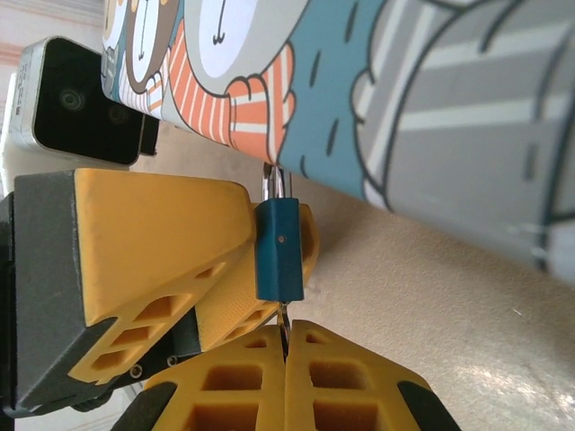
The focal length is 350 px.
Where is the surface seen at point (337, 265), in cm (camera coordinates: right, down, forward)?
(2.2, 2.2, 15.2)

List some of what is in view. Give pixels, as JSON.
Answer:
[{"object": "key", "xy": [284, 316]}]

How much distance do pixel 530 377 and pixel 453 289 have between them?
29 mm

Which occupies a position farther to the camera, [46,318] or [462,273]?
[462,273]

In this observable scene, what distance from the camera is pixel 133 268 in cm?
7.1

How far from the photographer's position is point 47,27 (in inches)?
22.15

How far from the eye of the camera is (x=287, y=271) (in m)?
0.08

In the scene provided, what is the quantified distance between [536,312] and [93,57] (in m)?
0.17

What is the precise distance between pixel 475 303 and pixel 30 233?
12.3 cm

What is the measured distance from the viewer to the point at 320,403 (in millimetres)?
59

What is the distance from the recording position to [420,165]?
0.122 feet

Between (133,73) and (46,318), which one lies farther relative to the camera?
(133,73)

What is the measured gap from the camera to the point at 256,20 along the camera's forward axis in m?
0.06

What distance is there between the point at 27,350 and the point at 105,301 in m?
0.03

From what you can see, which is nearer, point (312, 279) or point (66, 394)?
point (66, 394)

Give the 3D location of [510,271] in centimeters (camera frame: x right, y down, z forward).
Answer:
(6.1, 1.6, 9.6)

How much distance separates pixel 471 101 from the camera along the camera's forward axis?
3.3 centimetres

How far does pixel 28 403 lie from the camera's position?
0.270 feet
